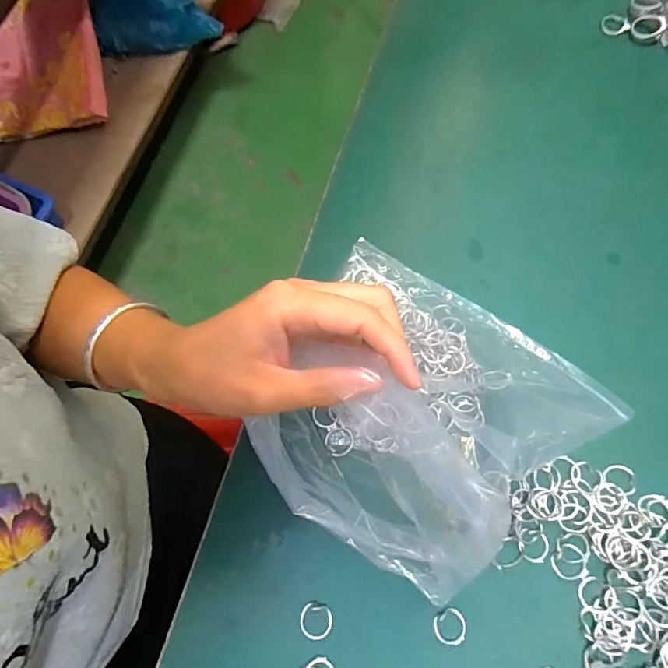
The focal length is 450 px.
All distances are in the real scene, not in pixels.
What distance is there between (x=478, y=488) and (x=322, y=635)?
15.1 centimetres

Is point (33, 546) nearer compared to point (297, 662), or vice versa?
point (33, 546)

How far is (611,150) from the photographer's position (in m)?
0.388

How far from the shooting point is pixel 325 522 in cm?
27.7

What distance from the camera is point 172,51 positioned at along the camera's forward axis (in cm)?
100.5

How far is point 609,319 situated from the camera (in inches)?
13.97

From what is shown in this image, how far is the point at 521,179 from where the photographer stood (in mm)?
385

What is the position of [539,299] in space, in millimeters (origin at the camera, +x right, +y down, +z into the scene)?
(163, -27, 359)

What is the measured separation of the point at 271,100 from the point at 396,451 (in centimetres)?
121.8

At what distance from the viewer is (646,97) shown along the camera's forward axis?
0.401 meters

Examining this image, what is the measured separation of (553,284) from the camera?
363mm

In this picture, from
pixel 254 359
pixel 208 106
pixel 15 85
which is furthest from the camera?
pixel 208 106

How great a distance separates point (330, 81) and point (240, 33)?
297mm

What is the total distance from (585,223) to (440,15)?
0.240 m

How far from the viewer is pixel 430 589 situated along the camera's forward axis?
10.60 inches

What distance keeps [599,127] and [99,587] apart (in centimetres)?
52.5

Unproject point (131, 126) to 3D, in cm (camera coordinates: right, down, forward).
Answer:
(-46.2, -47.4, 103.5)

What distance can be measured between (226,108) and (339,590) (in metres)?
1.281

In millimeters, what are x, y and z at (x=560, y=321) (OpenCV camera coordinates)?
(178, -10, 356)

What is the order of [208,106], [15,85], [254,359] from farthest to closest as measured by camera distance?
[208,106]
[15,85]
[254,359]

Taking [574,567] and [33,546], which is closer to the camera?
[33,546]

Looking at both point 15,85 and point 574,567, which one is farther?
point 15,85

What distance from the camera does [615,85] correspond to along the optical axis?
0.405m
